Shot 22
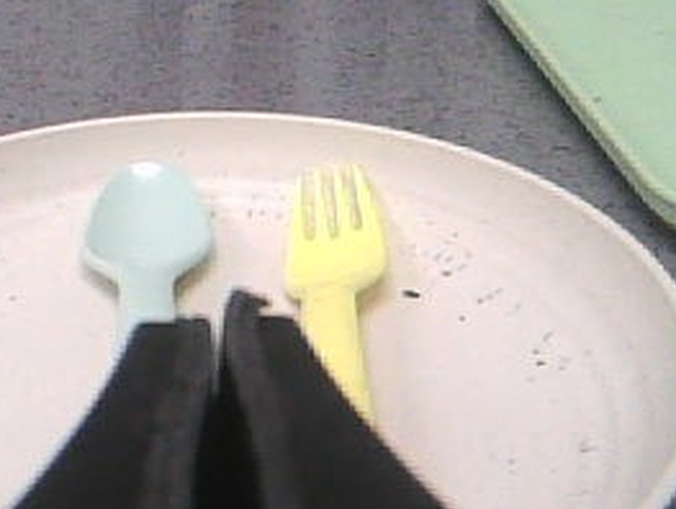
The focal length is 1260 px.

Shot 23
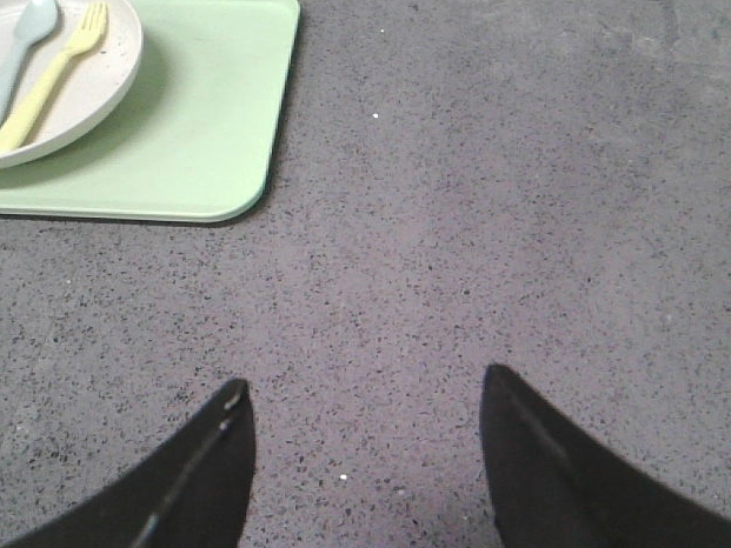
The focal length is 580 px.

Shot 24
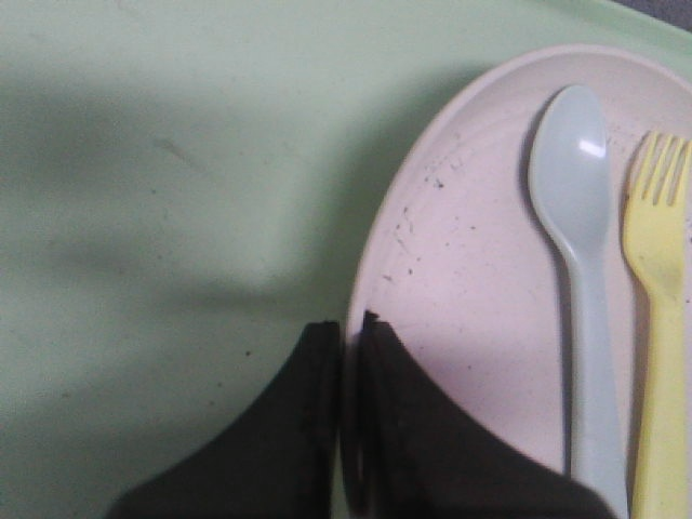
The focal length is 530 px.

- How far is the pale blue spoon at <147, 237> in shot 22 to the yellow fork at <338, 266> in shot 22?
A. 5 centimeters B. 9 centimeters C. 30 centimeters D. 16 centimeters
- A
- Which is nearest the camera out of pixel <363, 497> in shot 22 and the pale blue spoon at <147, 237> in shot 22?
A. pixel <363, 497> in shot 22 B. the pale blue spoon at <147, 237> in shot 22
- A
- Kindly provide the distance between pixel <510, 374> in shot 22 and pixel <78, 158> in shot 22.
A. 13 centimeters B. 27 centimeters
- A
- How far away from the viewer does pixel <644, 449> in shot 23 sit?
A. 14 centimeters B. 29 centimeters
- B
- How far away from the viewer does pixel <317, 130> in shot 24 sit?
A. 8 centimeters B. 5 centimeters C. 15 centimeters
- C
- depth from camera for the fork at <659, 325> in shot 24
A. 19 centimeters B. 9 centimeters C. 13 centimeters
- A
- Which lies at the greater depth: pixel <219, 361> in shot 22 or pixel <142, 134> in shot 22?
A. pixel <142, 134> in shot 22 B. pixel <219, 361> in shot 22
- A
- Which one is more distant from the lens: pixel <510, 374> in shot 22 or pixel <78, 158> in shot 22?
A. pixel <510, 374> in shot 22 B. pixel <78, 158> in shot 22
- B
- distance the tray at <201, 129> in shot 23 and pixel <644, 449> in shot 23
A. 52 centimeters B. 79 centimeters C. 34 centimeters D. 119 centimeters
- C
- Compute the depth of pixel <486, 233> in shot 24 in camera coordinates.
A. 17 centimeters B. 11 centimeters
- A
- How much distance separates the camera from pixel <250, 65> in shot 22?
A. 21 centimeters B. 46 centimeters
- B
